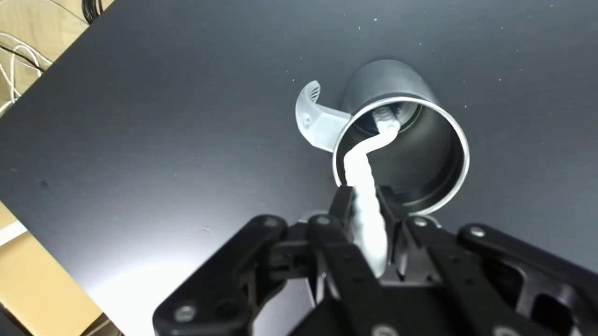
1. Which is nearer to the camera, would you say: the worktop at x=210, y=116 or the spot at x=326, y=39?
The spot at x=326, y=39 is nearer.
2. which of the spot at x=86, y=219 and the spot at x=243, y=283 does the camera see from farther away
The spot at x=86, y=219, I'd say.
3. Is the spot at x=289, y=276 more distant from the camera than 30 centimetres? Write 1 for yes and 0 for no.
0
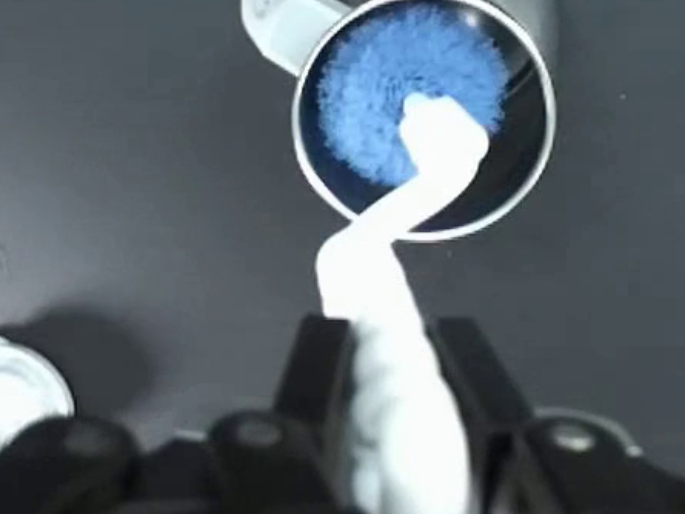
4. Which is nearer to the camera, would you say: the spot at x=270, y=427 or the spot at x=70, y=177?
The spot at x=270, y=427 is nearer.
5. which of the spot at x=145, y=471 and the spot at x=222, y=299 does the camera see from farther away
The spot at x=222, y=299, I'd say.
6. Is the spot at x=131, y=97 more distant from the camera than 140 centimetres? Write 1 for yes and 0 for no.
0
